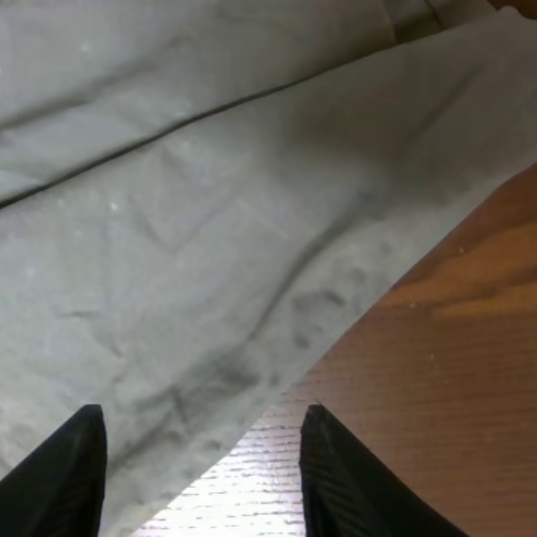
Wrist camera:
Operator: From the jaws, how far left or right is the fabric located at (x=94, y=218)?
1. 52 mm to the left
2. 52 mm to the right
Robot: 1.
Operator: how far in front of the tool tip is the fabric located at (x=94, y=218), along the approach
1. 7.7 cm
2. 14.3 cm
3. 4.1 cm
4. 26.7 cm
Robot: 2.
